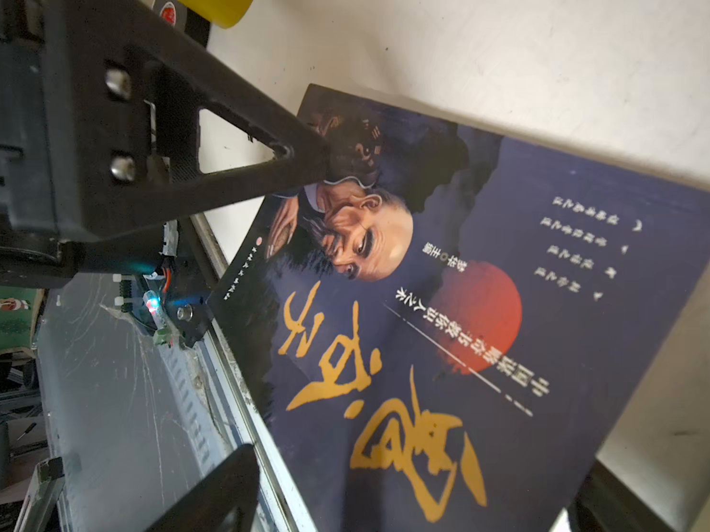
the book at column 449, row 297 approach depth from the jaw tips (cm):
4.0
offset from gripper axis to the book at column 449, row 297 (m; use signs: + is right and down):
(0.017, -0.031)
